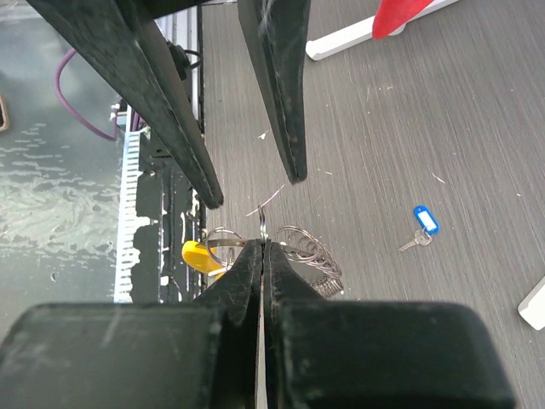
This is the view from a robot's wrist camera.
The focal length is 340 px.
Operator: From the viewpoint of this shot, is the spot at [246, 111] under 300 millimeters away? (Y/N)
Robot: N
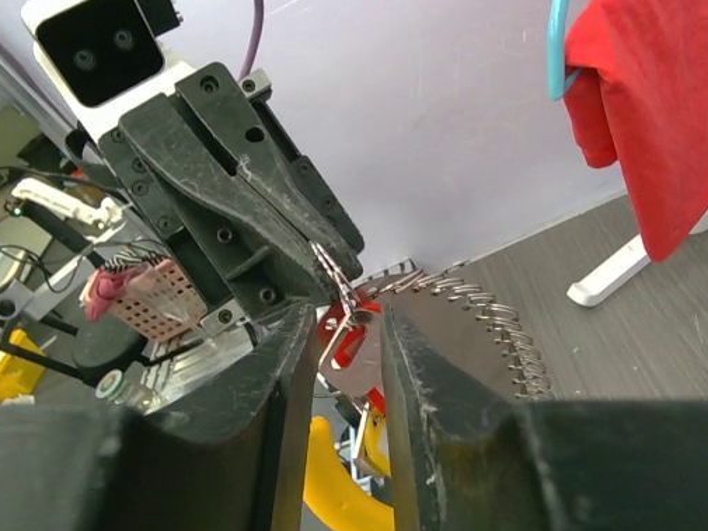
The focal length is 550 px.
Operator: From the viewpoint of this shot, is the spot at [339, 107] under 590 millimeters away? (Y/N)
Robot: N
